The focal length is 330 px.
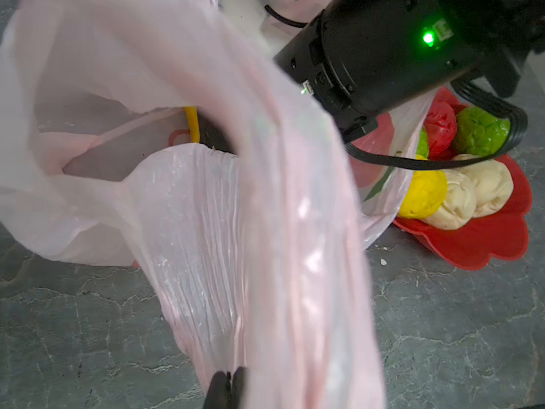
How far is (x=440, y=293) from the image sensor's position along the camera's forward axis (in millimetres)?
410

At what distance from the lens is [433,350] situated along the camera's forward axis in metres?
0.375

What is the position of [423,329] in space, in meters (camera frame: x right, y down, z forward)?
(0.162, 0.129, 0.381)

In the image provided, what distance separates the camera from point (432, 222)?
40.8 cm

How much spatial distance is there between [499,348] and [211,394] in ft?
1.460

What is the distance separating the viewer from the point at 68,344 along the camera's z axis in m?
0.246

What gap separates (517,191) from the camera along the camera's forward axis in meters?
0.458

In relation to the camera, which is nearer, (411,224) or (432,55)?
(432,55)

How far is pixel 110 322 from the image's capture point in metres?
0.264

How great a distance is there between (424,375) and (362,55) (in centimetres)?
33.2

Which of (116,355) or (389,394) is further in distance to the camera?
(389,394)

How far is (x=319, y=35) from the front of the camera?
0.507 feet

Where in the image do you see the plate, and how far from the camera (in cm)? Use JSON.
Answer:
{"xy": [483, 247], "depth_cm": 40.8}

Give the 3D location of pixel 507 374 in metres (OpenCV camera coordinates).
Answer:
(0.258, 0.178, 0.398)

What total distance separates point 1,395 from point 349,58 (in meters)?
0.311

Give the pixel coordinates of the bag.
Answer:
(121, 59)

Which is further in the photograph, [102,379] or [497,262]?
[497,262]

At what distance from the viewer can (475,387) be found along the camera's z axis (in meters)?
0.376

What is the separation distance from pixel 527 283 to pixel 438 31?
1.523 feet
